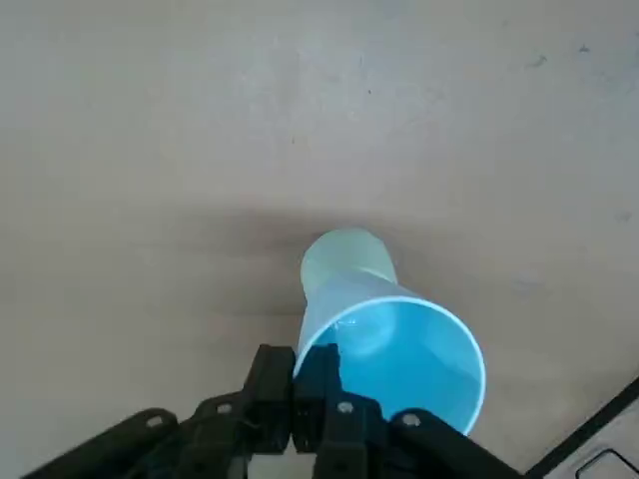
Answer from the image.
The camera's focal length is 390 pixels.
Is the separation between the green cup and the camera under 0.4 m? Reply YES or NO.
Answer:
YES
